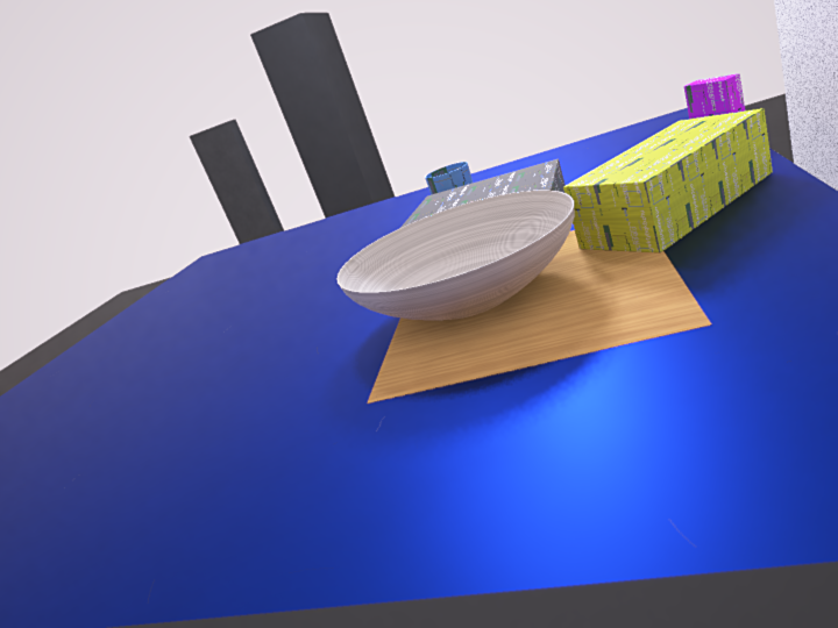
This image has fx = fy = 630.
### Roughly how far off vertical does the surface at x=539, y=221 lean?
43°

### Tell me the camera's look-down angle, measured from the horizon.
21°

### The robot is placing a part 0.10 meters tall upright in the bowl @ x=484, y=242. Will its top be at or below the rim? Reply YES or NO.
NO

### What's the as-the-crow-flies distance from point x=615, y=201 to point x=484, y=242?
0.17 meters

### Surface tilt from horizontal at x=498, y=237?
38°

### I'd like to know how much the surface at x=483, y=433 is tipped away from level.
0°

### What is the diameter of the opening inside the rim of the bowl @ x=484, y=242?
0.25 meters

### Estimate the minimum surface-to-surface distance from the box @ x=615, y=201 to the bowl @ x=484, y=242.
0.01 meters

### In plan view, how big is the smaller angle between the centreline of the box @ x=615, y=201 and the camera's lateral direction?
36°

